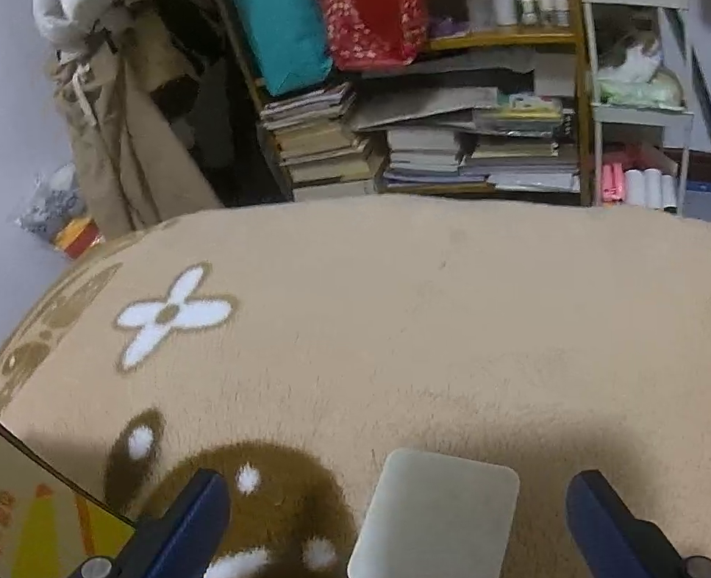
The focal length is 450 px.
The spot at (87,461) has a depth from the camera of 0.208 metres.
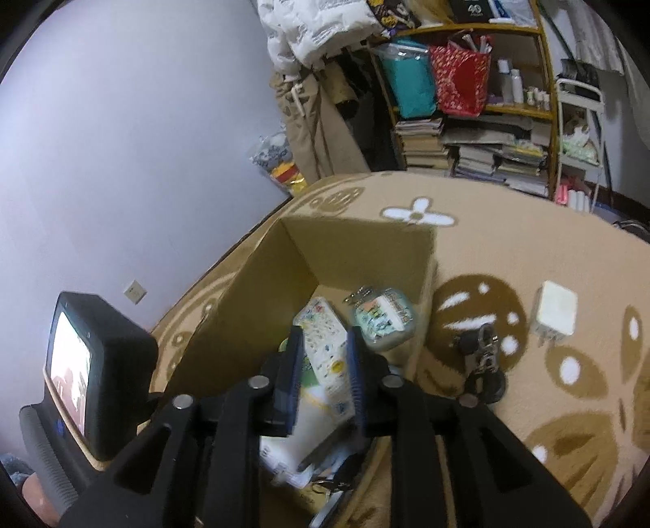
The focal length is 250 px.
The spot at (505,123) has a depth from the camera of 0.641 metres.
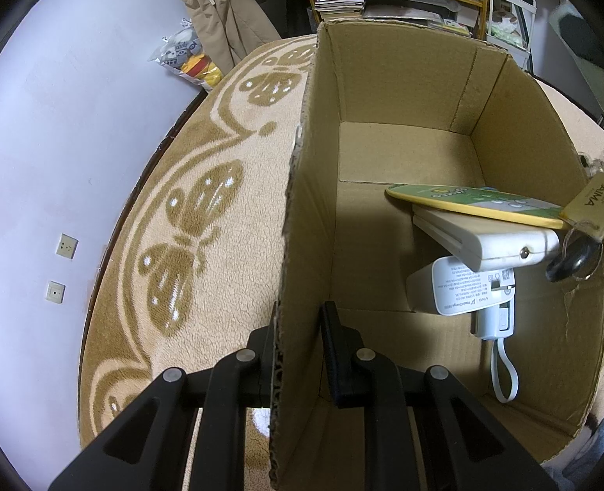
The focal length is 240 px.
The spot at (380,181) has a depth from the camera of 0.180 metres.
